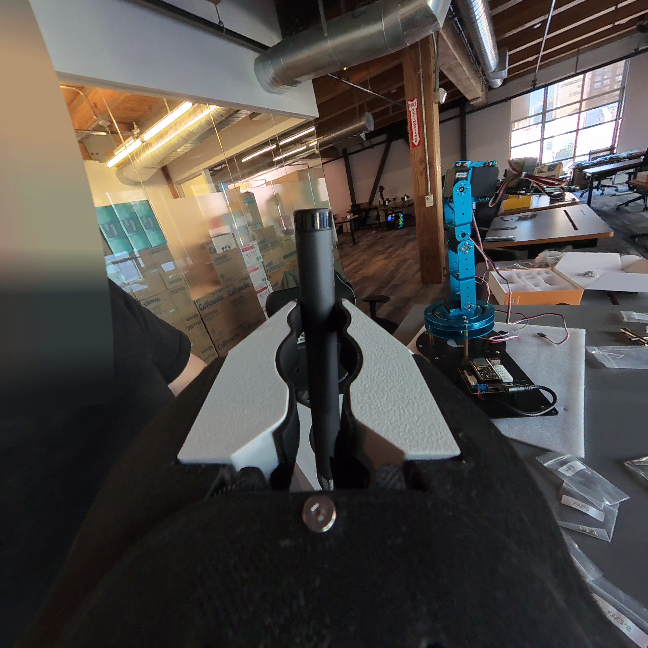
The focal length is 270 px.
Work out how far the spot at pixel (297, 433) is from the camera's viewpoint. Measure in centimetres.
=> 8.2
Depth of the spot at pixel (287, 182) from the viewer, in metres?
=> 3.359
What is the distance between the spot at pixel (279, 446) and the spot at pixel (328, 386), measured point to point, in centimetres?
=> 7.2
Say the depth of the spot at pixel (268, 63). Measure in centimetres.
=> 270.0
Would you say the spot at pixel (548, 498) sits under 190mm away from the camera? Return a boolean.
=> false
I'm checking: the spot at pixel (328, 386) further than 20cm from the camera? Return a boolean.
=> false
